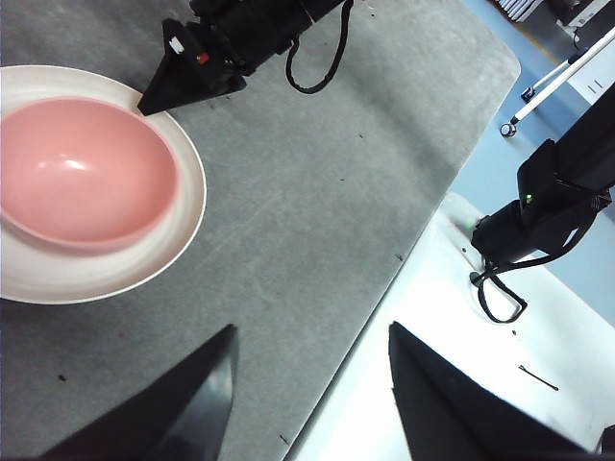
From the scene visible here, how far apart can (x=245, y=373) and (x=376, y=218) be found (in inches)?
8.84

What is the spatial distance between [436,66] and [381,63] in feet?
0.403

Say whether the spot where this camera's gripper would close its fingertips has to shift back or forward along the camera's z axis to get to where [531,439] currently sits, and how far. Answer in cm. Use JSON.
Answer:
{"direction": "back", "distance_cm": 5.4}

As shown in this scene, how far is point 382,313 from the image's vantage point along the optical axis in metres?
0.425

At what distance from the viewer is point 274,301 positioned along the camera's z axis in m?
0.377

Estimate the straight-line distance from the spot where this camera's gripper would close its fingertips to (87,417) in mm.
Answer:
231

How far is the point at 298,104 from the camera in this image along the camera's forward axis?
1.659 ft

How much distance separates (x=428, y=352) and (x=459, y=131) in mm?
599

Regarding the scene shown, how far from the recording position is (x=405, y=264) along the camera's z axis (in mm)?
469

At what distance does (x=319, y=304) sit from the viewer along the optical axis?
0.397m

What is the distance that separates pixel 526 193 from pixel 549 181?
3.2cm

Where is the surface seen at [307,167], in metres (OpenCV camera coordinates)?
(-0.007, -0.068, 0.466)

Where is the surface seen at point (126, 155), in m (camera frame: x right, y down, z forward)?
(-0.151, -0.061, 0.351)

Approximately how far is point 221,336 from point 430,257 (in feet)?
1.339

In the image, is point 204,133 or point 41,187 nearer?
point 41,187

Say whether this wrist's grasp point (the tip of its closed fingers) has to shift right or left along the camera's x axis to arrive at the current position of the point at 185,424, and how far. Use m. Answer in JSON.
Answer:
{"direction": "left", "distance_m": 0.026}

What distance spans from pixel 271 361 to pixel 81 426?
0.137 m

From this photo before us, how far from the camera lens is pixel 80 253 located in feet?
0.987

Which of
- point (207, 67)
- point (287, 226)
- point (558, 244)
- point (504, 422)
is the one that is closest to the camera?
point (504, 422)

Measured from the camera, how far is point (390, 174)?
1.723 ft

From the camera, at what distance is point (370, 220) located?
1.557 ft

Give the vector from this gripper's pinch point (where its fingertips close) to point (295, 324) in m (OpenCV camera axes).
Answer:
(-0.018, 0.051, 0.253)

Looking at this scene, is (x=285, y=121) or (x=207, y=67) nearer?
(x=207, y=67)

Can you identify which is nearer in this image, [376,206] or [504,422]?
[504,422]

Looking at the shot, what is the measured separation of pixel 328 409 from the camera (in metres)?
0.355

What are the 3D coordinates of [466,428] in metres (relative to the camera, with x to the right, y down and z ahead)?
(0.025, 0.033, 0.073)

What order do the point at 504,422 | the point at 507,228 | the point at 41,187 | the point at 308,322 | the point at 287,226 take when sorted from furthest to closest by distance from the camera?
the point at 507,228 → the point at 287,226 → the point at 308,322 → the point at 41,187 → the point at 504,422
